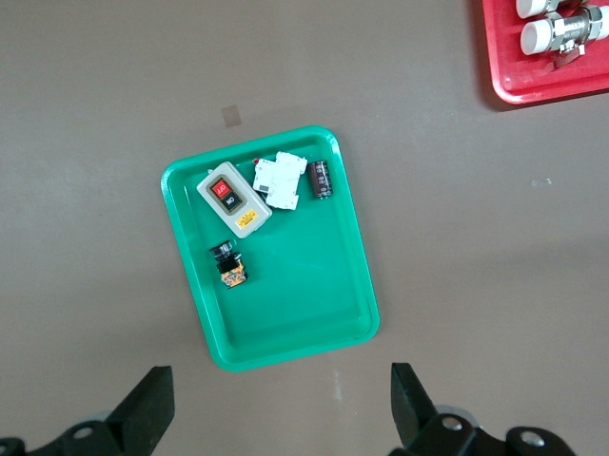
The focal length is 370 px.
Operator: What's the range from the camera to the green tray seen at x=194, y=285, in millimeters?
Robot: 549 mm.
Operator: Quick check: how far is the spot at x=514, y=140 from the green tray seen at x=194, y=285, in millimeters?
Robot: 524 mm.
Operator: The spot at x=19, y=24 is less than 800 mm from camera, true? (Y/N)
Robot: Y.
Operator: depth of the spot at x=309, y=157
Report lengths in millimeters.
Robot: 546 mm.
Operator: Estimate the true distance between the spot at x=414, y=270 and the spot at x=478, y=206. Report lengths in millimeters.
Robot: 136 mm.
Operator: how far away is the spot at x=427, y=107 from the camera in this shot
Report lengths in millimeters.
Robot: 539 mm.
